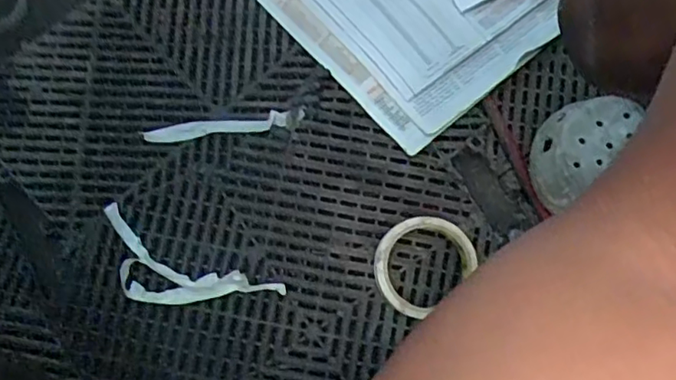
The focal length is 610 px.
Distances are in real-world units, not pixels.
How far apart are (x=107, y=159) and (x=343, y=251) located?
25.8cm

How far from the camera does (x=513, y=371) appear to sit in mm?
167

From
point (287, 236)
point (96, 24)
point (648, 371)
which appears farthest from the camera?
point (96, 24)

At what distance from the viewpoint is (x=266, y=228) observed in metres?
0.589

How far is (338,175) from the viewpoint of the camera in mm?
601

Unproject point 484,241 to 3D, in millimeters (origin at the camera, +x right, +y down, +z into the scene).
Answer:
(144, 51, 603)

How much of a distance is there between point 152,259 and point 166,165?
10.0 cm

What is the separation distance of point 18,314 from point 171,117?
0.239 meters

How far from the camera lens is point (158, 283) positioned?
571mm

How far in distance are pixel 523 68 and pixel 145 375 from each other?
0.480 m

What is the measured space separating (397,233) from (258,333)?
16.0cm

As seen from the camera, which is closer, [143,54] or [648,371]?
[648,371]

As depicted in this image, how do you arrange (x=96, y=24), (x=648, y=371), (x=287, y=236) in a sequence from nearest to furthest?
1. (x=648, y=371)
2. (x=287, y=236)
3. (x=96, y=24)

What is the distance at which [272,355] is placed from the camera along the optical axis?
571 millimetres

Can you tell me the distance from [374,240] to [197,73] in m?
0.253

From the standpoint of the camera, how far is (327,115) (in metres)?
0.608

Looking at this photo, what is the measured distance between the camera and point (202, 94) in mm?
634

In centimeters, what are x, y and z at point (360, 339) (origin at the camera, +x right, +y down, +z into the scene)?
(2.1, 14.1, 57.7)

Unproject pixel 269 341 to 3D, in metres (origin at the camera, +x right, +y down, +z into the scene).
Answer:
(-0.064, 0.142, 0.571)

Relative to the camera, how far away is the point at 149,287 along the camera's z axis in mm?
573

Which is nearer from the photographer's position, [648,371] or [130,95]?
[648,371]

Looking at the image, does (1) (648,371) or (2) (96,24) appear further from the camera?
(2) (96,24)

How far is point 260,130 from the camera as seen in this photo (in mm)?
620
